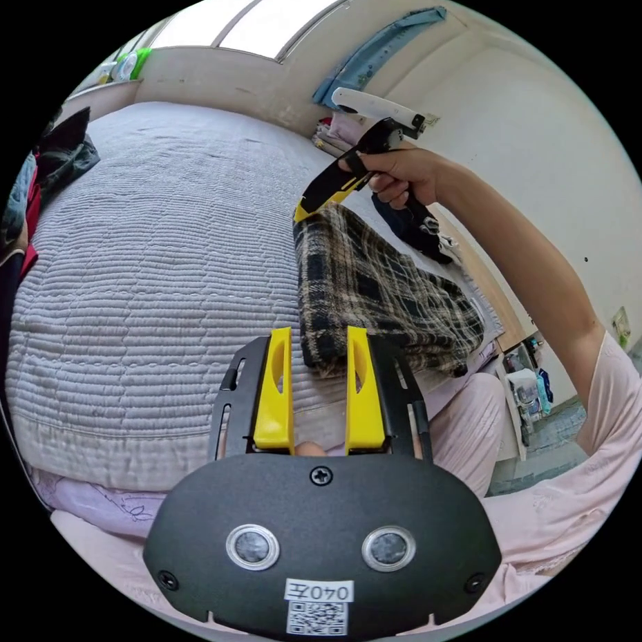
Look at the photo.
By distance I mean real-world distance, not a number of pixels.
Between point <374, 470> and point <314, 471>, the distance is 18 mm.
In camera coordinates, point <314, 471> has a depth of 47 mm.
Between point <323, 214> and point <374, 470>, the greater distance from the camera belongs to point <323, 214>.
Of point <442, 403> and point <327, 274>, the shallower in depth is point <327, 274>.
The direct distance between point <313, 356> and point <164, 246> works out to 232 mm.
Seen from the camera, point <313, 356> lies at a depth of 188 mm.
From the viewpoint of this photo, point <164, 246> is 191 mm away.
